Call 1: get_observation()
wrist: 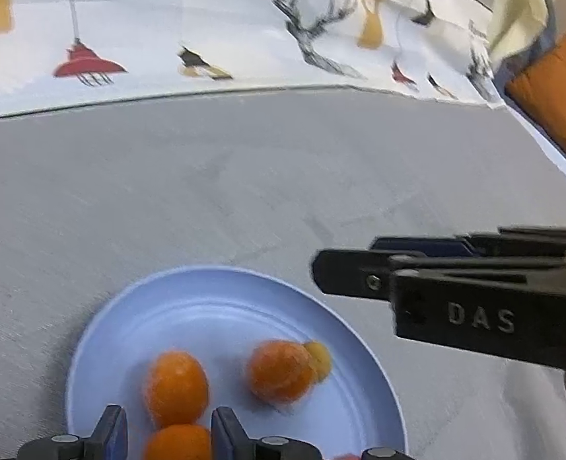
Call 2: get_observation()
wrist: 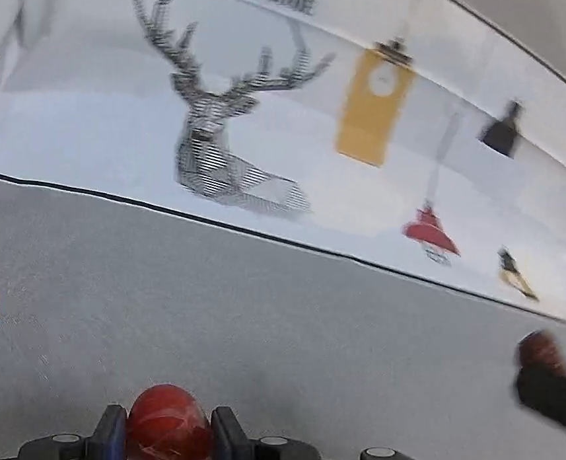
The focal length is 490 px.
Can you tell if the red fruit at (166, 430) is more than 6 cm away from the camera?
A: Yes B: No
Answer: A
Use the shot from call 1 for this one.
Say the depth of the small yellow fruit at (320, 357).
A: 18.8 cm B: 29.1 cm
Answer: B
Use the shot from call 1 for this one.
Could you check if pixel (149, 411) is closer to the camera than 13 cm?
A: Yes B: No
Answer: B
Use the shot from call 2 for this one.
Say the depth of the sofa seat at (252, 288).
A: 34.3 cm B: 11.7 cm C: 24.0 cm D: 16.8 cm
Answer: A
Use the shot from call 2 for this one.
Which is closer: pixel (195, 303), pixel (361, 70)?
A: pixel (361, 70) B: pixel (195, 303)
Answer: B
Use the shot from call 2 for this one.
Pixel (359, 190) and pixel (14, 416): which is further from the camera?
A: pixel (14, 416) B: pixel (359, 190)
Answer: B
